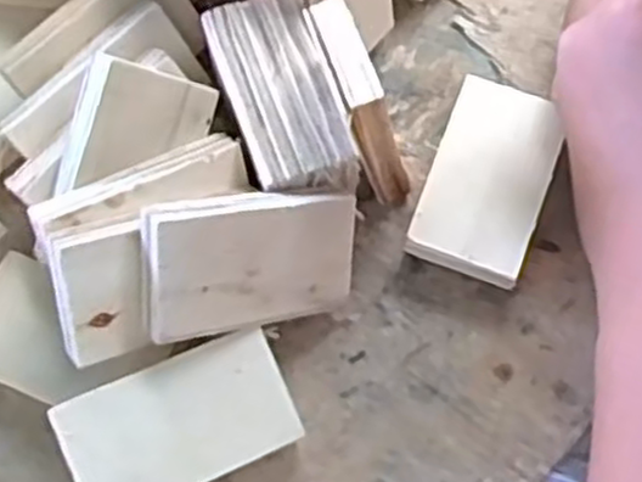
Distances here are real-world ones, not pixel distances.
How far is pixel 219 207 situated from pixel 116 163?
0.044 metres

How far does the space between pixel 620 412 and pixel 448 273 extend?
81 millimetres

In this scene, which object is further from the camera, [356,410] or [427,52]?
[427,52]

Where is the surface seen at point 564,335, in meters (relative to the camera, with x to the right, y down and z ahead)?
(0.085, 0.033, 0.310)

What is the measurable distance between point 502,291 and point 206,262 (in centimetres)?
11.0

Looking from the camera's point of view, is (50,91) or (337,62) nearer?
(337,62)

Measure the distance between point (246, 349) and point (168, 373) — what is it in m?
0.026

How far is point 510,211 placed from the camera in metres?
0.311

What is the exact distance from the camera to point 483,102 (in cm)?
32.7

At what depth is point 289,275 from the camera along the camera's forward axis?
294 mm

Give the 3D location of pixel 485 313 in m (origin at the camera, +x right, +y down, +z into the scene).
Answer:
(0.059, 0.026, 0.315)

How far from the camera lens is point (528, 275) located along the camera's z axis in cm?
32.0

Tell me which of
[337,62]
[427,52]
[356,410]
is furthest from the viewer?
[427,52]

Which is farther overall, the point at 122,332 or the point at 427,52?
the point at 427,52

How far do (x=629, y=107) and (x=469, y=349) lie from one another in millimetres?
99

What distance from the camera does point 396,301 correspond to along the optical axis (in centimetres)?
31.8

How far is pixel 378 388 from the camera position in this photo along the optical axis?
308 millimetres

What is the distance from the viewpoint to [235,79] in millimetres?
304

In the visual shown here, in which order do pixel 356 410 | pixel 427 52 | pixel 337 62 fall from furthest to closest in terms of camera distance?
pixel 427 52 > pixel 356 410 > pixel 337 62

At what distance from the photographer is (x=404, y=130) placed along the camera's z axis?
1.134 ft

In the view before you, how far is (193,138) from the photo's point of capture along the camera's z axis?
30.9 centimetres

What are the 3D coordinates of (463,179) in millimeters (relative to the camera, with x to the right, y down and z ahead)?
(51, -22, 316)

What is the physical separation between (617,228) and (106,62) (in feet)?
0.563
